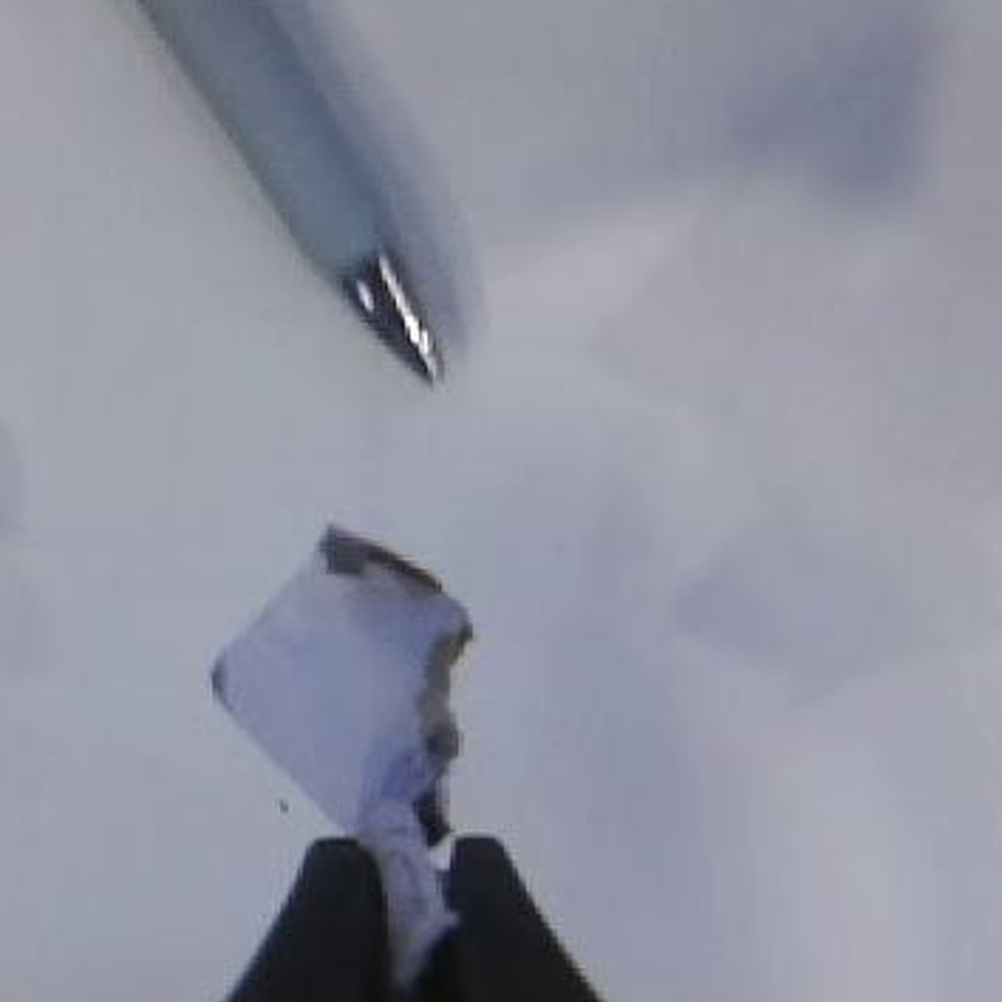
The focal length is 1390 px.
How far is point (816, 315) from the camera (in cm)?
16.5
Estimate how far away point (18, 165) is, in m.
0.158
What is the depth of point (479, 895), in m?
0.103
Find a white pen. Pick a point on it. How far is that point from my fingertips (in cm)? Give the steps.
Where the fingertips would meet: pixel (396, 879), depth ≈ 12.1 cm
White pen: pixel (213, 18), depth ≈ 14.3 cm
Forward = object depth - fingertip depth = 14.3 - 12.1 = 2.2 cm
Right of the fingertips ≈ -1.9 cm
Down from the fingertips ≈ -8.4 cm
Distance = √(forward² + right² + down²) = √(2.2² + (-1.9)² + (-8.4)²) = 8.9 cm
